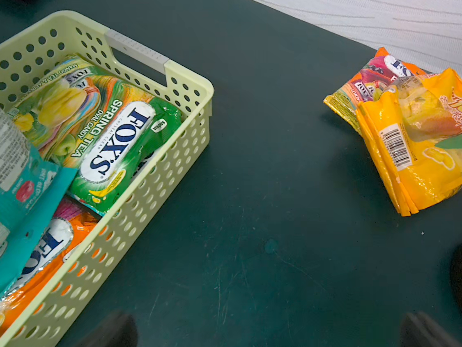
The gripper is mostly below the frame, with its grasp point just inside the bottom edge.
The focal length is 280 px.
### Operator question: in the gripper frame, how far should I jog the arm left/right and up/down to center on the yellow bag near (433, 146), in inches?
right by 7.8 in and down by 1.2 in

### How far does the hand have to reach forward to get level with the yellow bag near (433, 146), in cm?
roughly 24.1 cm

